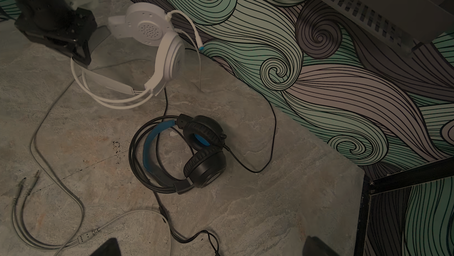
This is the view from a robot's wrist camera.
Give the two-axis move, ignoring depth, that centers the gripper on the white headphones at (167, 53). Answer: 77 millimetres left; 67 millimetres up
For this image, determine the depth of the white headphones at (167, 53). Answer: 340 millimetres
